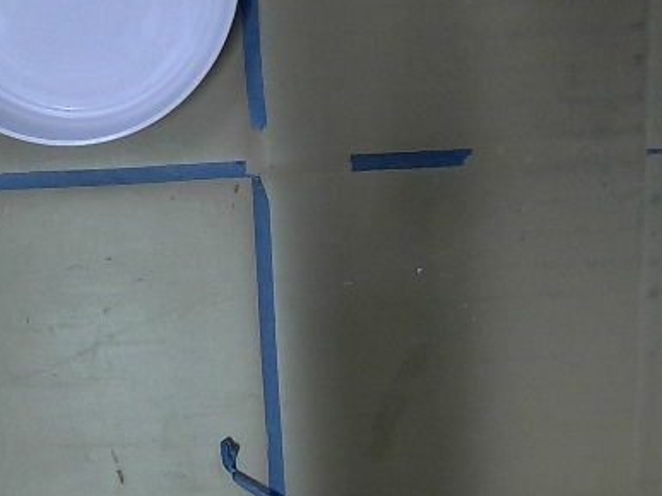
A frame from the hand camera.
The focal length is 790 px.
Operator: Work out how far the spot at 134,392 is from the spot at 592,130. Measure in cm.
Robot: 33
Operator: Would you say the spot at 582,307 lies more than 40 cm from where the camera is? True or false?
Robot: True.
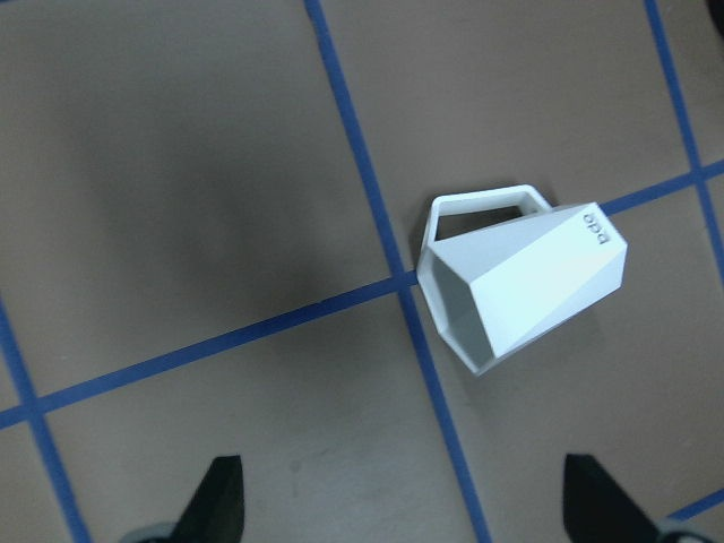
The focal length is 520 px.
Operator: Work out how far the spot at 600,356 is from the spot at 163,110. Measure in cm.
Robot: 34
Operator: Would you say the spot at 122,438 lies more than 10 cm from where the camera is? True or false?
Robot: True.
